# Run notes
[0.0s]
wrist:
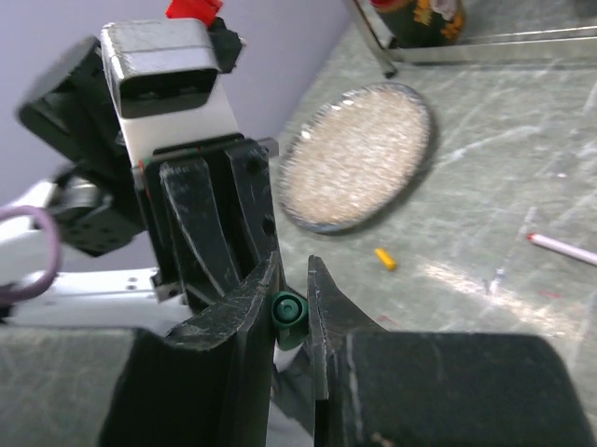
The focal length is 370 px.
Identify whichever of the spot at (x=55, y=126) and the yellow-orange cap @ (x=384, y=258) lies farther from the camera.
yellow-orange cap @ (x=384, y=258)

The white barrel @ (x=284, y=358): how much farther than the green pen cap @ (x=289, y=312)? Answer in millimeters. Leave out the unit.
70

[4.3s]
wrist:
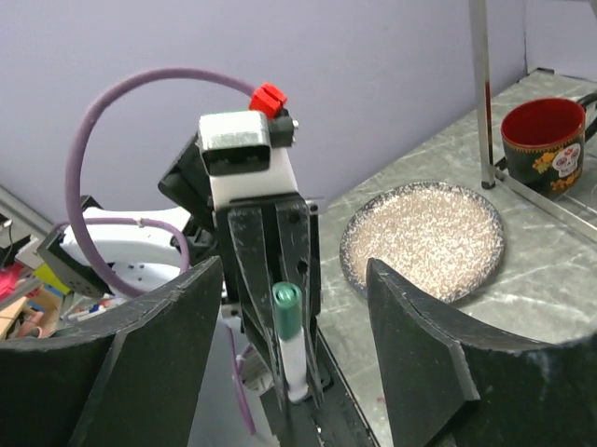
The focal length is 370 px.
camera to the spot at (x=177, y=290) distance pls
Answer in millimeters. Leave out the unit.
106

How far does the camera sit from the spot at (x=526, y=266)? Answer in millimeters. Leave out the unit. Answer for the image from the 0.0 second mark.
361

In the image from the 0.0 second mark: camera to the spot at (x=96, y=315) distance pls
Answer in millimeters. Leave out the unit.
411

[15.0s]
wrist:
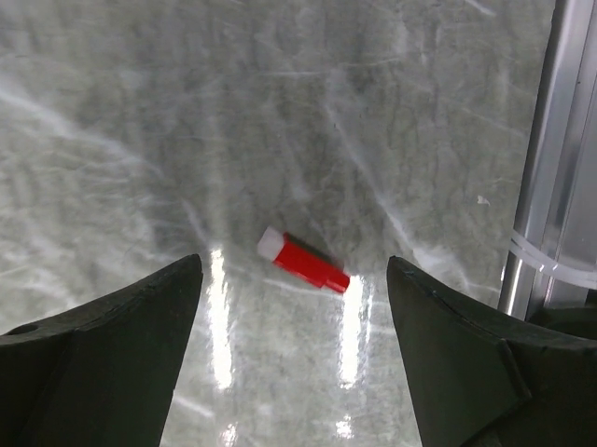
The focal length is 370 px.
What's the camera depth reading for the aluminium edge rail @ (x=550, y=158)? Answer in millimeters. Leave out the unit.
153

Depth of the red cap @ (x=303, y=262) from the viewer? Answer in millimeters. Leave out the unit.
146

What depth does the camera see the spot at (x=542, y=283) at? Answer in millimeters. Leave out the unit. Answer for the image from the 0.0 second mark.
346

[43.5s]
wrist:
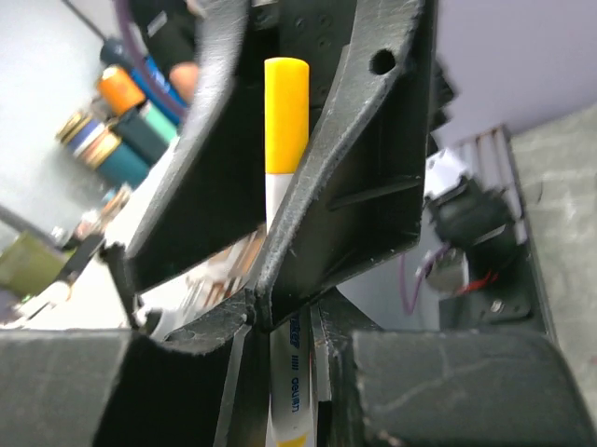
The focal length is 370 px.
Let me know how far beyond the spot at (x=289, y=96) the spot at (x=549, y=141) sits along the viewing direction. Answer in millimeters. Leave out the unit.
492

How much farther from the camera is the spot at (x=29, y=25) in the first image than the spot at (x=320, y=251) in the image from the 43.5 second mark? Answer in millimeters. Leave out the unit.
401

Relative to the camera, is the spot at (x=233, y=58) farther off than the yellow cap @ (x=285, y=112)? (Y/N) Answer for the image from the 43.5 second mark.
Y

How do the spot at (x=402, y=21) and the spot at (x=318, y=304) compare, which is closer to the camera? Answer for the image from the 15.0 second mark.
spot at (x=402, y=21)

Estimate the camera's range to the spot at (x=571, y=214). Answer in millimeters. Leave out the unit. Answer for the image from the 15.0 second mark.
160

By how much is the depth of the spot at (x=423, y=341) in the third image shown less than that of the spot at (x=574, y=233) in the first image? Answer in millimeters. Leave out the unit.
245

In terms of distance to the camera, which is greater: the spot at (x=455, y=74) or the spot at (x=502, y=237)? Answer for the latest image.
spot at (x=455, y=74)

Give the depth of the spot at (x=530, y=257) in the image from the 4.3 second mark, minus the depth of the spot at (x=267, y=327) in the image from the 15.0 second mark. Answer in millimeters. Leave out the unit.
378

